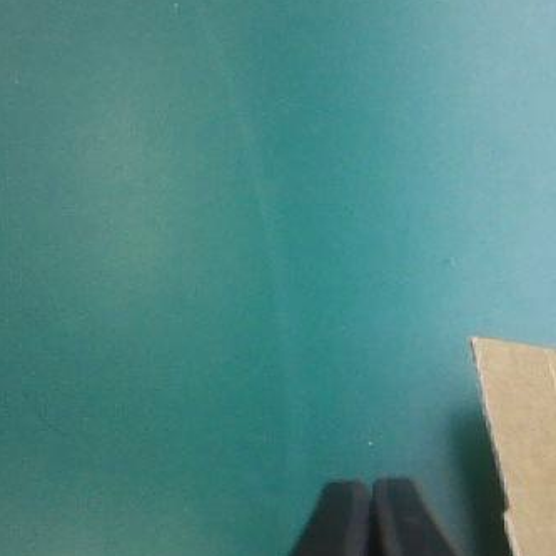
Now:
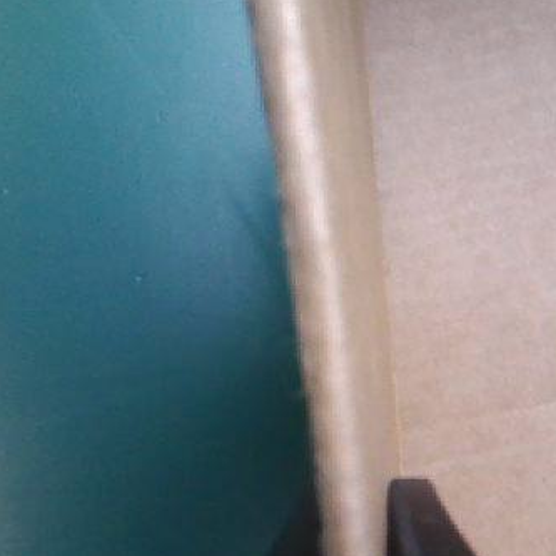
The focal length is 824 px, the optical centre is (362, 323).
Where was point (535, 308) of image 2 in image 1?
out of view
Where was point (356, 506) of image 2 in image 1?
moved
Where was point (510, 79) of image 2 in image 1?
out of view
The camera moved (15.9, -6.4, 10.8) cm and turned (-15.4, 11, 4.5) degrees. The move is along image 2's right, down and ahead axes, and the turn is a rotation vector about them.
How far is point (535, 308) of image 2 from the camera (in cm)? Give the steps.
In image 1: out of view, so can't triangulate
Depth ~ 18.4 cm
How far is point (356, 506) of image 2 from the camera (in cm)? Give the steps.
In image 1: it moved, so can't triangulate
Depth ~ 8.4 cm
